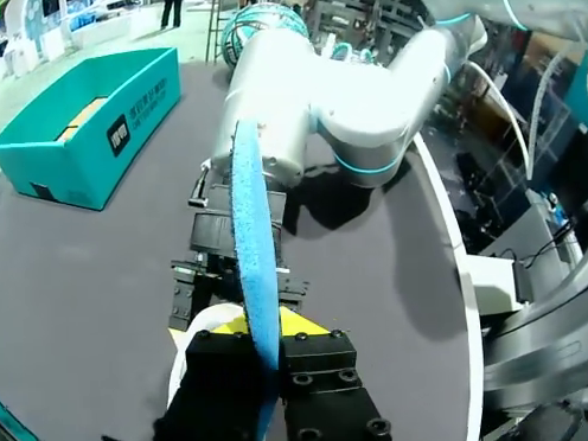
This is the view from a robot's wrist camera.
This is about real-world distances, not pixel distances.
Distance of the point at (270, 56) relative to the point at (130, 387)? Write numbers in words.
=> Forty-one centimetres
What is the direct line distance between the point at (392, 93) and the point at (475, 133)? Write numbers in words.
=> Three hundred fifty-six centimetres
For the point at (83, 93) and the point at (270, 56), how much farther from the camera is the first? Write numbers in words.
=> Twenty centimetres
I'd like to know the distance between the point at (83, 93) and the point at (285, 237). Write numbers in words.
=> Sixty-six centimetres
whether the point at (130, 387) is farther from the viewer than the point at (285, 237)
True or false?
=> False
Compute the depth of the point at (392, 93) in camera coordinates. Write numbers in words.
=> Twenty-two centimetres
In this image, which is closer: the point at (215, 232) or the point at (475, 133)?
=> The point at (215, 232)
